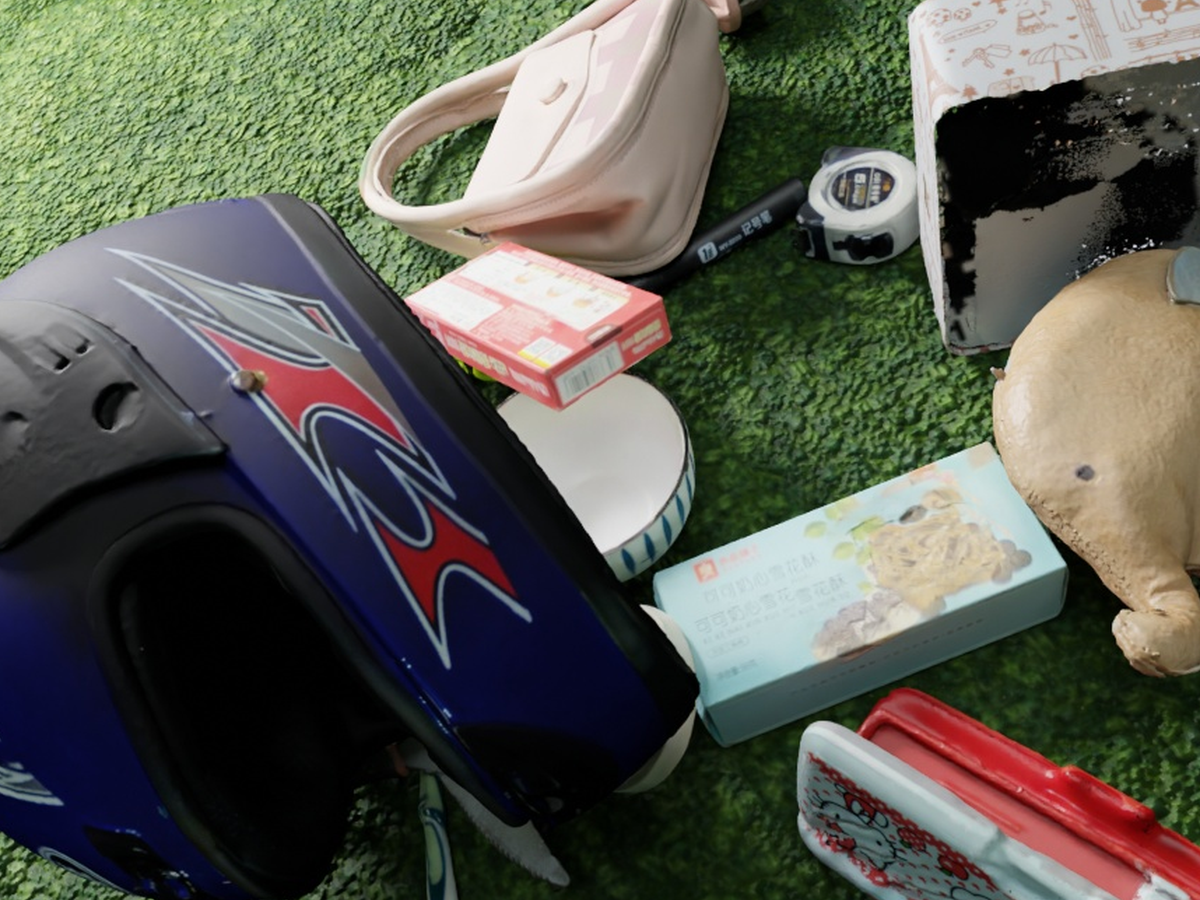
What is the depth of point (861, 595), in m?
0.565
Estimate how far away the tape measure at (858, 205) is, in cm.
72.8
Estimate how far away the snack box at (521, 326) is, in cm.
68.1
